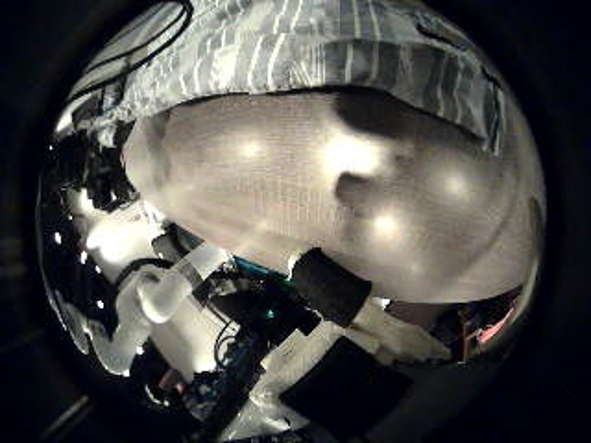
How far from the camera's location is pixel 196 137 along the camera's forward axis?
15.1 centimetres

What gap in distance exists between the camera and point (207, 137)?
0.14m

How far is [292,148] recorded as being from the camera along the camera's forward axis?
0.11 m

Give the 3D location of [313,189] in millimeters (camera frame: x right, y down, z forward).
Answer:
(20, -26, 122)

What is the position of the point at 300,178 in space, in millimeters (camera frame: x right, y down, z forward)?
(8, -36, 122)

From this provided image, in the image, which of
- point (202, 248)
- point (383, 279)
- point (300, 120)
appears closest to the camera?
point (300, 120)

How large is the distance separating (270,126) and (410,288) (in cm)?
23.2

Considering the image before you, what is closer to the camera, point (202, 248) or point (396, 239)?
point (396, 239)

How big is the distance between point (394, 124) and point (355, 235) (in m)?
0.10

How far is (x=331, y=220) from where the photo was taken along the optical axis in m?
0.13

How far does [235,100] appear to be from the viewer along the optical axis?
106mm

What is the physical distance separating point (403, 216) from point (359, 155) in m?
0.06

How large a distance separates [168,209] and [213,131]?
335 mm

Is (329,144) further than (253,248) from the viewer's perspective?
No

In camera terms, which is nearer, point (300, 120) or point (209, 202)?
point (300, 120)

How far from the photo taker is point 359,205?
110 millimetres

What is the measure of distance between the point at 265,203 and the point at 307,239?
0.06 m

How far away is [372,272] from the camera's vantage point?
135mm

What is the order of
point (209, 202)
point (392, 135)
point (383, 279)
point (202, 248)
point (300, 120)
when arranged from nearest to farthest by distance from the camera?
1. point (392, 135)
2. point (300, 120)
3. point (383, 279)
4. point (209, 202)
5. point (202, 248)

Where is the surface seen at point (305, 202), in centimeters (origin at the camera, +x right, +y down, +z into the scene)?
(1.4, -1.5, 13.1)

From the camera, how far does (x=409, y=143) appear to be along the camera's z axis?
0.232ft

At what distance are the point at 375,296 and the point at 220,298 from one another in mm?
491

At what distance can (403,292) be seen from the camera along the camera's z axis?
0.421 ft
